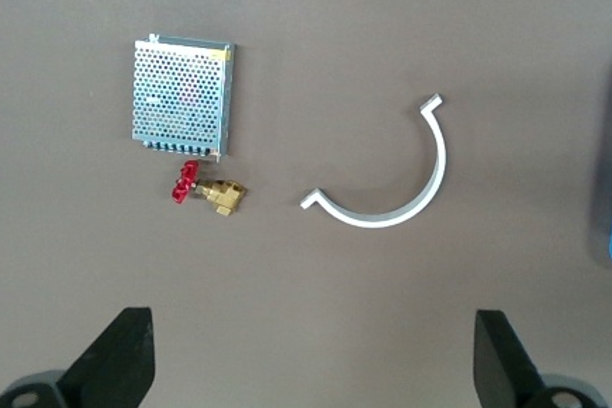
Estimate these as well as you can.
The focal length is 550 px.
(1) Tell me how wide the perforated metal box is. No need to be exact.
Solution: 105 millimeters.
